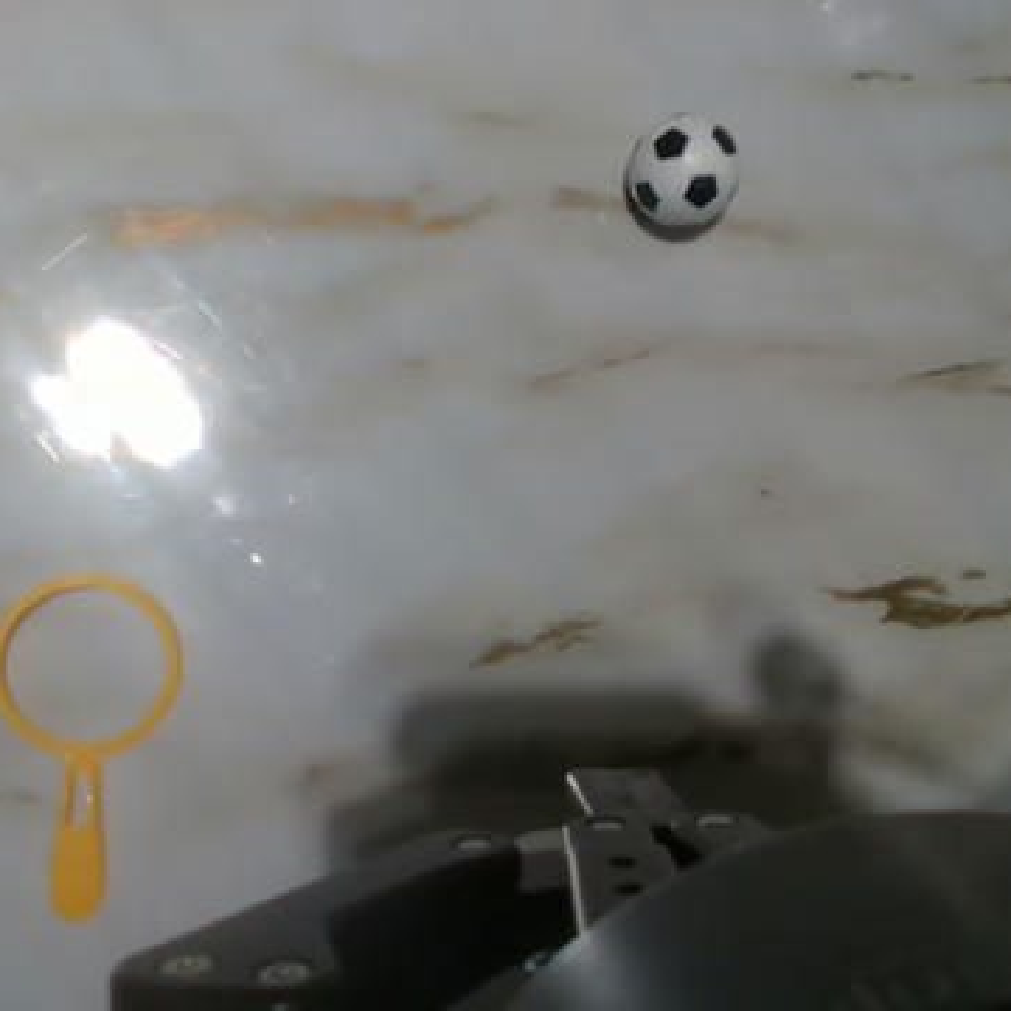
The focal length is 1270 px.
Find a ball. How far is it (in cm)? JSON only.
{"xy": [683, 172], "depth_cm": 40.4}
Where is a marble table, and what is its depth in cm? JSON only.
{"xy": [461, 481], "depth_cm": 42.5}
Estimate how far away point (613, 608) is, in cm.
43.0
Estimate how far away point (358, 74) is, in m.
0.424
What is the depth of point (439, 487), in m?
0.425
